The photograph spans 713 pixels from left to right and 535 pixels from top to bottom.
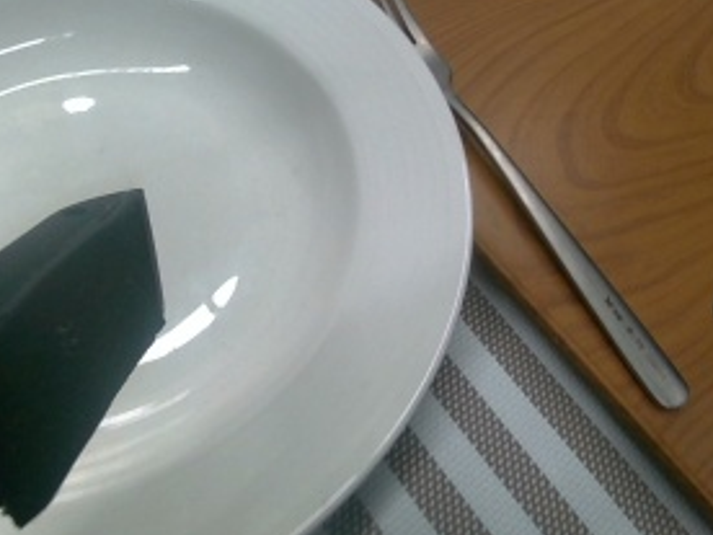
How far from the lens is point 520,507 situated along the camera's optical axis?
150mm

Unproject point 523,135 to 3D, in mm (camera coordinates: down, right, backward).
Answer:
(-49, 62, -203)

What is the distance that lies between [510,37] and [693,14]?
0.093 meters

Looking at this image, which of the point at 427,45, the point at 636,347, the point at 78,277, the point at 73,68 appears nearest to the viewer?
the point at 78,277

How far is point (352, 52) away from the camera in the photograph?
0.578ft

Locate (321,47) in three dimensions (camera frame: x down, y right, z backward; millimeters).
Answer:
(-70, -11, -178)

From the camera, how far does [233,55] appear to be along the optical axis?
7.38 inches

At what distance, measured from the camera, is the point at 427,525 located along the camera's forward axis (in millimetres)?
147

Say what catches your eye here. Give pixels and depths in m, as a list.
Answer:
- plate (241, 210): 0.176 m
- fork (551, 228): 0.181 m

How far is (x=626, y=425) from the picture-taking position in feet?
0.526

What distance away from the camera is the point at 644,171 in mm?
200

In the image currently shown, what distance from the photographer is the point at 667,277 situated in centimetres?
18.1

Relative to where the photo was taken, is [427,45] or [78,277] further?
[427,45]

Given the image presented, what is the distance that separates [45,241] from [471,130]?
152 mm

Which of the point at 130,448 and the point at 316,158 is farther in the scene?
the point at 316,158

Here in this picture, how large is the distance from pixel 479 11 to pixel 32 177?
0.580 feet

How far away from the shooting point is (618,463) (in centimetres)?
15.7

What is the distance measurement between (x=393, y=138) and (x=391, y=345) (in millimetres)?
63
